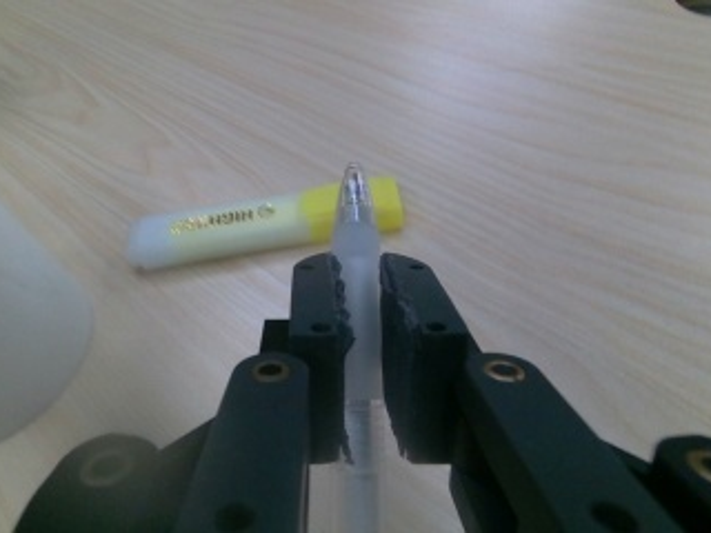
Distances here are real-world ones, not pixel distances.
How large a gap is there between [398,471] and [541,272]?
0.093 metres

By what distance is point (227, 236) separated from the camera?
0.200m

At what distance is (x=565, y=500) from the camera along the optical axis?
4.9cm

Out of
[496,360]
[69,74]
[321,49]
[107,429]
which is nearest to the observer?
[496,360]

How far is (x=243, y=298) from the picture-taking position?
0.196 metres

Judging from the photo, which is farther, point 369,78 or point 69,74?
point 69,74

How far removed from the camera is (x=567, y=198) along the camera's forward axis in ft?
0.687

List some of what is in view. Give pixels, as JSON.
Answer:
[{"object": "frosted clear pen", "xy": [354, 289]}]

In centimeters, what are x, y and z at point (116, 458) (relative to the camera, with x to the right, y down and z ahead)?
(-2.8, 2.3, 5.5)

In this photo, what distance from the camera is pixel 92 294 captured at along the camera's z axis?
20.6 cm

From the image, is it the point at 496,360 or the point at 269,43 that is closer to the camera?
the point at 496,360

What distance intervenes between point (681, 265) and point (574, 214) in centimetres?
4.1

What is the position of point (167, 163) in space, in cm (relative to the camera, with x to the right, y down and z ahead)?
(-10.1, -5.6, 25.2)

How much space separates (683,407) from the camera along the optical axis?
157mm

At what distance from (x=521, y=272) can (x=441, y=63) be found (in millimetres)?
147

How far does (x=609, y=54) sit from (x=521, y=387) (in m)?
0.260

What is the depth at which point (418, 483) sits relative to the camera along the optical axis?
0.149m

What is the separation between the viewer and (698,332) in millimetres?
170
